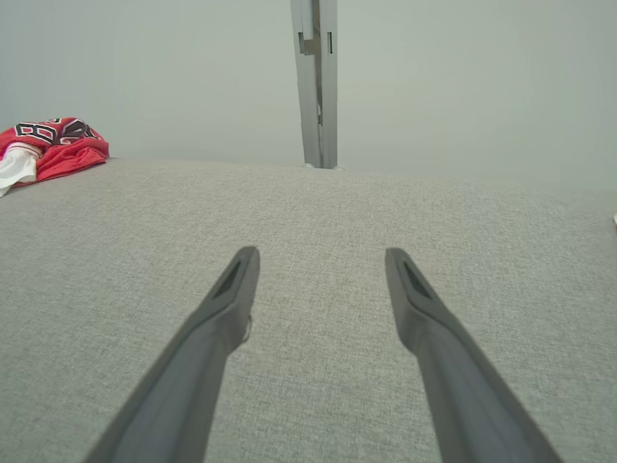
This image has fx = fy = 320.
Query: Say whether the point at (75,205) is located less than 9.2 inches from the camera that shot this. (Y/N)
Result: N
Query: Which of the two, the point at (503,248) or the point at (128,182), is further from the camera?
Result: the point at (128,182)
Query: In this picture, how far from the camera is the point at (0,441)?
Result: around 6.5 inches
Query: whether the point at (94,35) is farther from the viewer than the point at (189,170)
(Y/N)
Result: Y
Query: How far back from the lens is the point at (346,252)?
Result: around 10.3 inches
Query: How far is the point at (503,248) located from the point at (0,441)?
Result: around 14.2 inches
